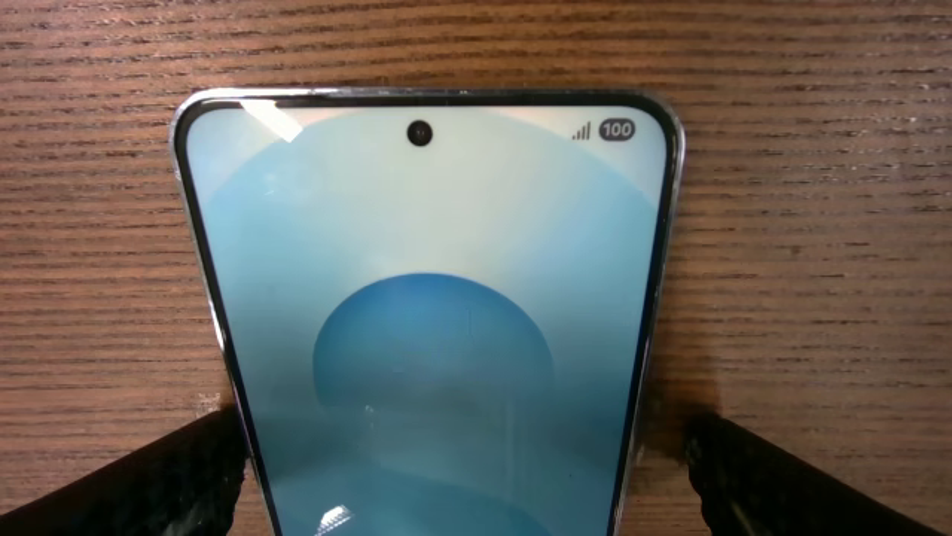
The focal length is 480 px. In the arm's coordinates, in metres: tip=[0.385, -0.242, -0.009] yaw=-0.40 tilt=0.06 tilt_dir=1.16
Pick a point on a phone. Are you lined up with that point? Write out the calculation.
Phone: at (448, 328)
Spot straight below the gripper: (472, 440)
Error right in the picture ≈ -0.004 m
Error up in the picture ≈ 0.029 m
Picture right, in the arm's axes = (cos(yaw), sin(yaw)) = (cos(-0.40), sin(-0.40)) = (0.921, -0.389)
Picture up, in the arm's axes = (-sin(yaw), cos(yaw)) = (0.389, 0.921)
Move = error right × picture right + error up × picture up = -0.004 × (0.921, -0.389) + 0.029 × (0.389, 0.921) = (0.008, 0.028) m
Target = tip + move = (0.385, -0.242) + (0.008, 0.028) = (0.393, -0.214) m
Length of the move = √(0.008² + 0.028²) = 0.029 m
Lined up (within 0.02 m)? 0.029 ≥ 0.02, so no
